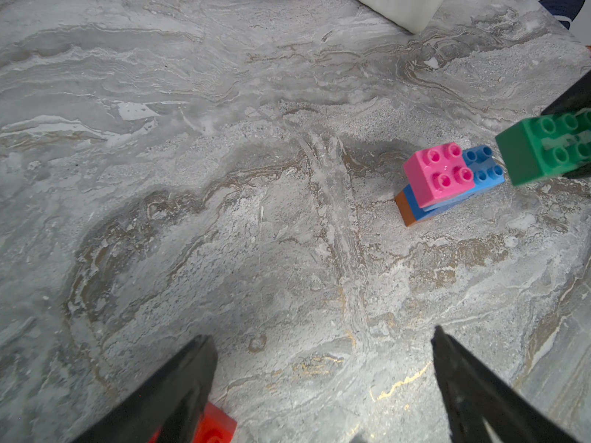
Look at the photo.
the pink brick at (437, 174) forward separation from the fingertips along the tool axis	9 cm.
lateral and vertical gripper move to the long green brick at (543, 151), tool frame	Right: 12 cm / up: 5 cm.
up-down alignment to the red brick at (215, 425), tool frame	Down: 10 cm.
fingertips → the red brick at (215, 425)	13 cm.
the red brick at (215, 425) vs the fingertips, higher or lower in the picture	Lower.
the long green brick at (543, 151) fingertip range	15 cm.
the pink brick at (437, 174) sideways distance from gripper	Right: 7 cm.
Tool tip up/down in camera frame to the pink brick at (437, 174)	Up.
